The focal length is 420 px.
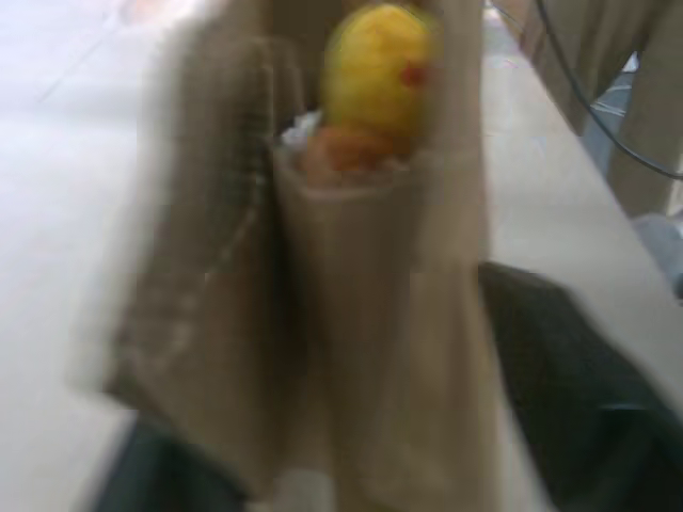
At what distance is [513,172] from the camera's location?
0.758 feet

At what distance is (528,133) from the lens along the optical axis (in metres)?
0.255

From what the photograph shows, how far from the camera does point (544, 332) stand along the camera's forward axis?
6.8 cm

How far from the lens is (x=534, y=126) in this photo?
0.854 feet

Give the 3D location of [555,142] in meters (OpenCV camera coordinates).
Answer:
(0.125, -0.067, 0.247)

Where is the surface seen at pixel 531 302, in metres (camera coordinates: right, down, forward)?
(0.034, 0.009, 0.075)

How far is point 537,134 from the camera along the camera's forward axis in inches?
9.96

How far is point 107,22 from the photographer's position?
446 mm

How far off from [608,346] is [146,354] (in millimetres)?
80

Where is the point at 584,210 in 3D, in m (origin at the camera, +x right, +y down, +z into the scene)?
(0.119, -0.022, 0.206)

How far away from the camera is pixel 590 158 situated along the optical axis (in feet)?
0.784

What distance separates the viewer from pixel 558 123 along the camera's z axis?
0.261 metres

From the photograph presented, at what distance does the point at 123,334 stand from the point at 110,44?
437 millimetres

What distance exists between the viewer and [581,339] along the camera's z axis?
6.6 cm
